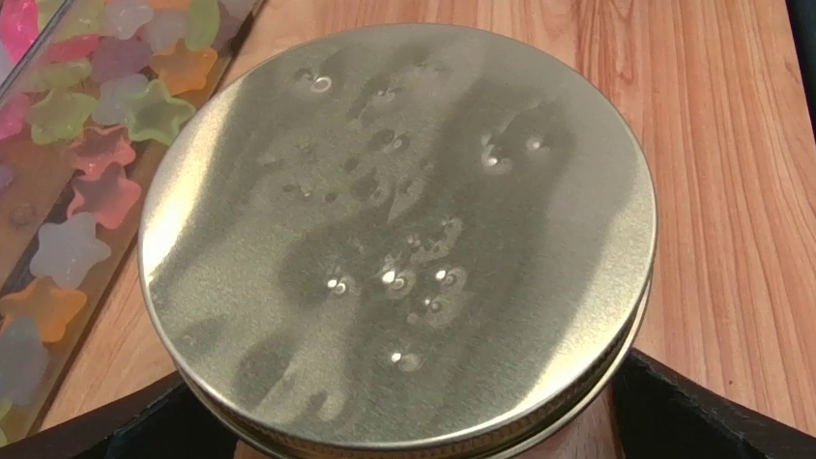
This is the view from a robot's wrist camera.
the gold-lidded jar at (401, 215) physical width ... 7.8 cm
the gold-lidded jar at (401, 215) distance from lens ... 9.2 cm
